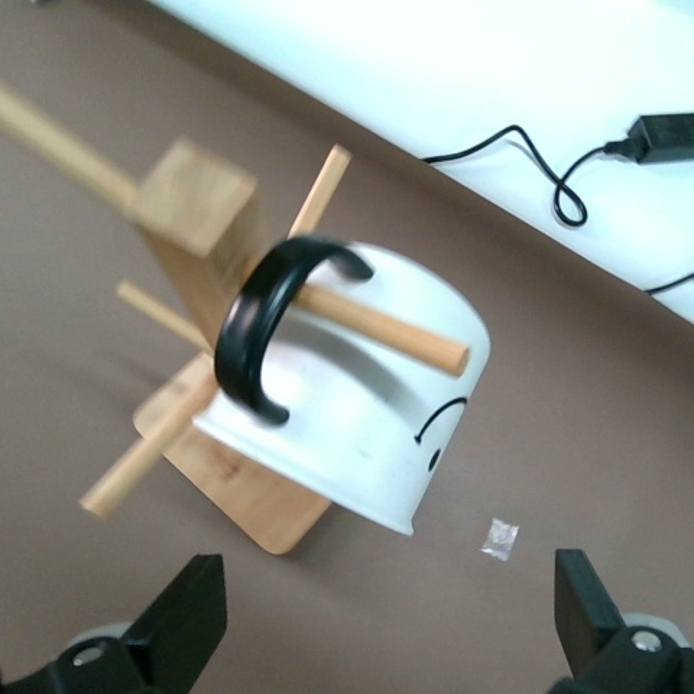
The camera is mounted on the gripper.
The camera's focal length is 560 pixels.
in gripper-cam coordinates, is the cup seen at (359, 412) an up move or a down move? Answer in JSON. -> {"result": "up"}
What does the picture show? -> A white mug with a black handle hangs from a wooden peg stand on a grey-brown surface, with black gripper jaws in the foreground and a black cable on a white surface behind.
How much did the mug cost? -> Can't tell from the photo.
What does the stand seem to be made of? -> It seems to be made of light wood.
